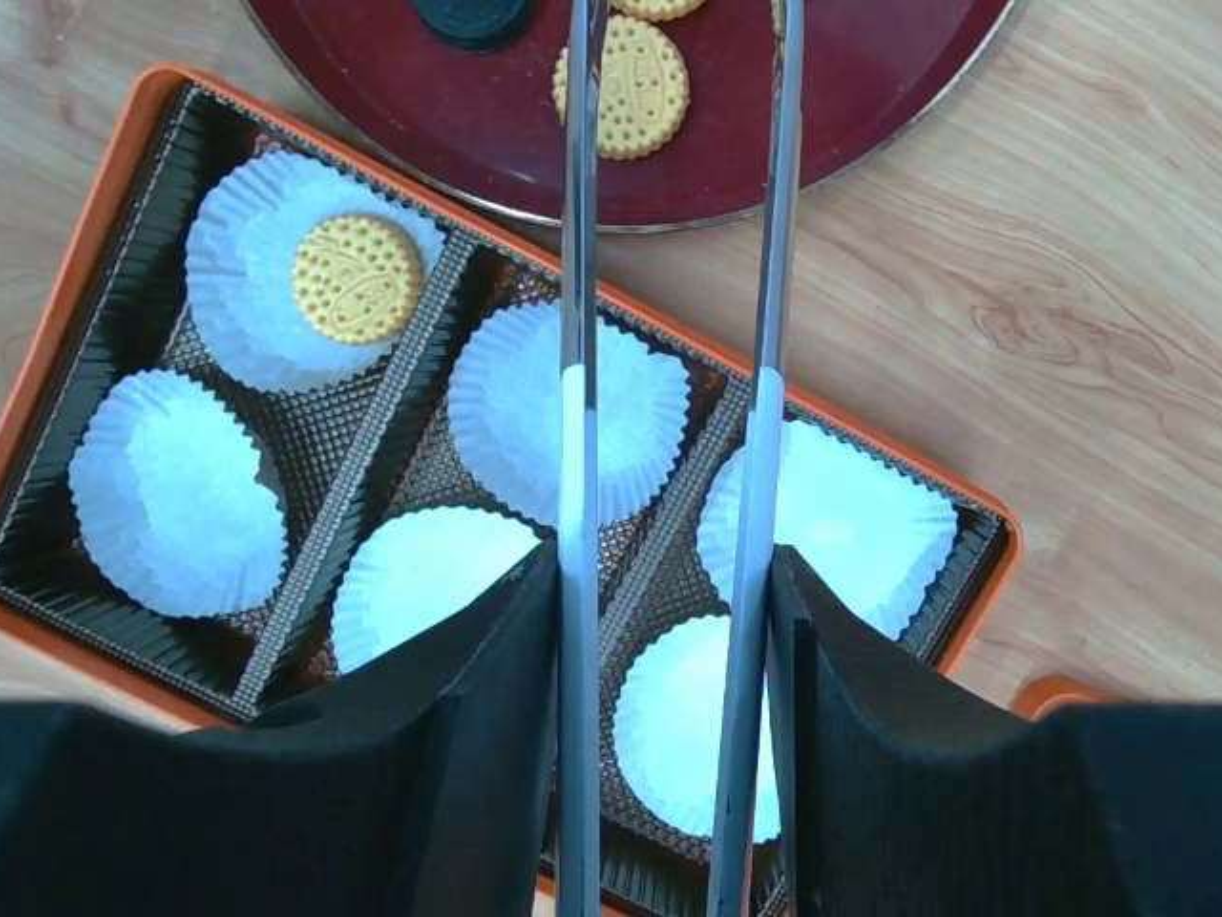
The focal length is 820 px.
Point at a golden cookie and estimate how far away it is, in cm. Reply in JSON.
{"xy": [356, 262], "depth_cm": 29.9}
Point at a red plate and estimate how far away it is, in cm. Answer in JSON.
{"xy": [453, 109], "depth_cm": 30.4}
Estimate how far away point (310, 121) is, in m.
0.31
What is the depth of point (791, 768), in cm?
10.2
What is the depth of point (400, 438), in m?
0.29
